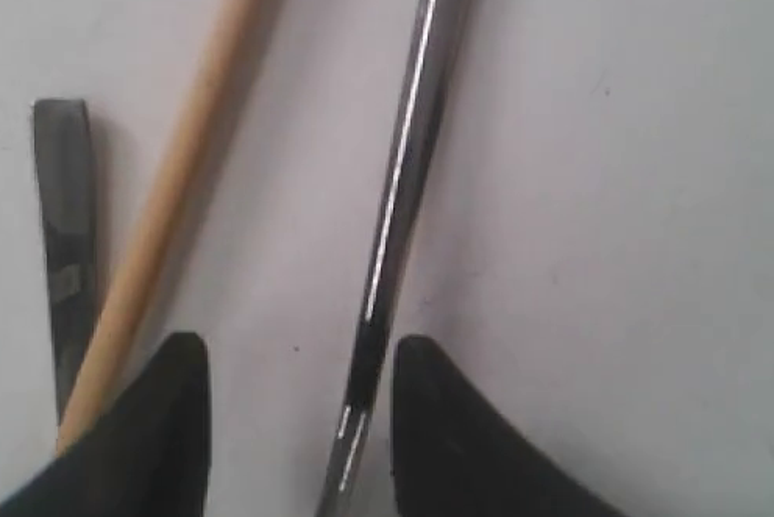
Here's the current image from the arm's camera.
Tapping the flat metal handle on its right edge sends it which way, away from the centre or toward the centre of the image? Answer: away from the centre
Facing the lens head-on, would the flat metal handle be off to your right or left? Answer: right
